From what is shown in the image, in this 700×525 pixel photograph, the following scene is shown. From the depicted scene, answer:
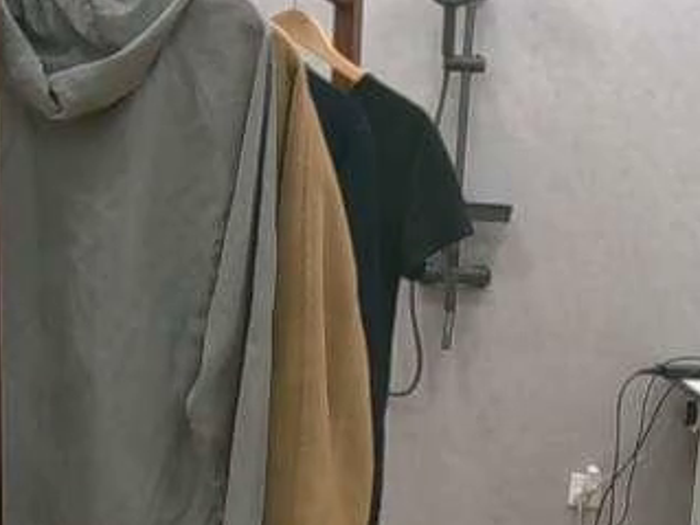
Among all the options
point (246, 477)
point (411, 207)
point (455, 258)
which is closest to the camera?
point (246, 477)

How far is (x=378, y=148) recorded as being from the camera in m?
1.198

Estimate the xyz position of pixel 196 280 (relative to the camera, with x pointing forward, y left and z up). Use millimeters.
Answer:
(844, 141, -18)

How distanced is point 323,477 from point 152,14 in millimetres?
460

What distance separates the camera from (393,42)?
228.5 cm

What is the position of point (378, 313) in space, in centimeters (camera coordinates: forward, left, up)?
(113.2, -3.9, -6.6)

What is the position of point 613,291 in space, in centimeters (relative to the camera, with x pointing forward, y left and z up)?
(220.0, -68.8, -7.2)

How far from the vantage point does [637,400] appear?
2.169 metres

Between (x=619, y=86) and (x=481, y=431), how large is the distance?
0.965 meters

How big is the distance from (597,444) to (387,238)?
129.1 centimetres

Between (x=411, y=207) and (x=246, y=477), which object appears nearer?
(x=246, y=477)

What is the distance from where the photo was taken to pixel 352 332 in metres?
0.946

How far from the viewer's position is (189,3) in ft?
2.763

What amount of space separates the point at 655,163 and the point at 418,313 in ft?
2.383

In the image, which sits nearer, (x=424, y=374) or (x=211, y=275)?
(x=211, y=275)

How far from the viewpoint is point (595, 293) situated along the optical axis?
7.242ft

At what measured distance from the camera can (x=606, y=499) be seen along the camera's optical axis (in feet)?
7.160

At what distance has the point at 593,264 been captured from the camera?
7.242 ft

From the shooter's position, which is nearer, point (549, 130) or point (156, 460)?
point (156, 460)

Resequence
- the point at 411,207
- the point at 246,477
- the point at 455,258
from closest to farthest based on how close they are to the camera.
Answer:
the point at 246,477 → the point at 411,207 → the point at 455,258

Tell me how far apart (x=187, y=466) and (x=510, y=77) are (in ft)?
5.418

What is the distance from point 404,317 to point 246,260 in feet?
4.755

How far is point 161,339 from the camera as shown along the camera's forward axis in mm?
836
